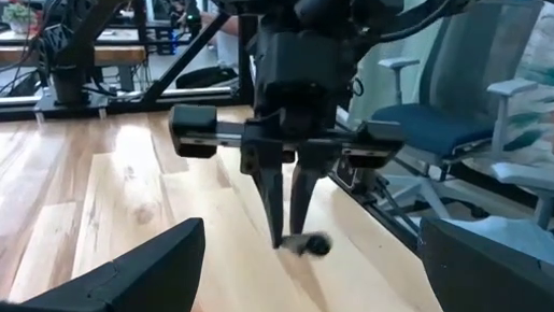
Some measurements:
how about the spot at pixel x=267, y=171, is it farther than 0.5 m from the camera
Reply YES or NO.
NO

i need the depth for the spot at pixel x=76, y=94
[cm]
71.7 cm

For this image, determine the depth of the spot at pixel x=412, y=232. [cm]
38.7 cm

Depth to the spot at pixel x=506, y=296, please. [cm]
6.7 cm

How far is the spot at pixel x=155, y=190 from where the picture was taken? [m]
0.457 m

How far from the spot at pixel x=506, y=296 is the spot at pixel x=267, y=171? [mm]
203 mm

